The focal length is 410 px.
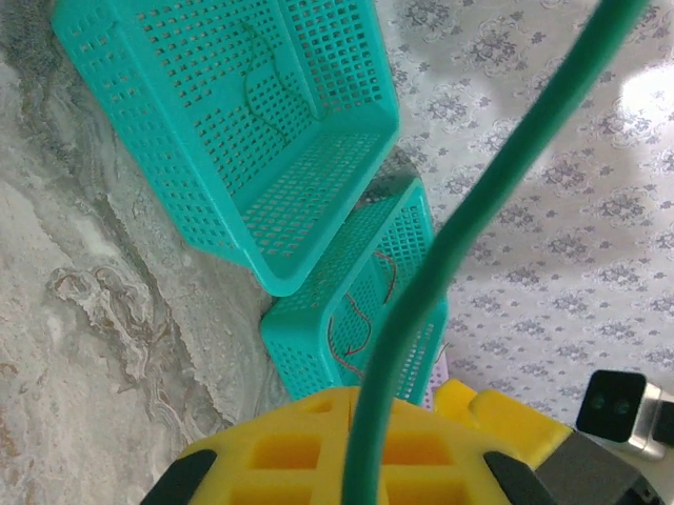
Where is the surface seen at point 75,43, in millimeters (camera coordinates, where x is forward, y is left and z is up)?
(256, 167, 132)

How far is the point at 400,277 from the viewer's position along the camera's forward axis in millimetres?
691

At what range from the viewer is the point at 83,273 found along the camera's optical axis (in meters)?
0.283

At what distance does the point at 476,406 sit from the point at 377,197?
493 millimetres

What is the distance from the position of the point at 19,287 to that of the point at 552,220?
0.596 metres

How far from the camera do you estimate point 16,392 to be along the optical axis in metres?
0.246

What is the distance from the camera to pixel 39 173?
10.29 inches

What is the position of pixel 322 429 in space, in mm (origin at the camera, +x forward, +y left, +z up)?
(70, 3, -30)

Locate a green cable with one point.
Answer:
(464, 222)

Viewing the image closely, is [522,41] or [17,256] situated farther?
[522,41]

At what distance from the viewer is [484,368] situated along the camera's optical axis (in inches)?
32.39

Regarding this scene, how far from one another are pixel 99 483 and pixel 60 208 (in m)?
0.192

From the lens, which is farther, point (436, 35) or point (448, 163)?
point (448, 163)

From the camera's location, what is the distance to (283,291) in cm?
30.9

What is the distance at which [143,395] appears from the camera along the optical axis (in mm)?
319

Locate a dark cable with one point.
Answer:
(246,89)

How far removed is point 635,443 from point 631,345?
549 mm

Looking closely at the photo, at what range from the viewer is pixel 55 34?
26.7cm

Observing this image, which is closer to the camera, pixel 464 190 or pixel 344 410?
pixel 344 410
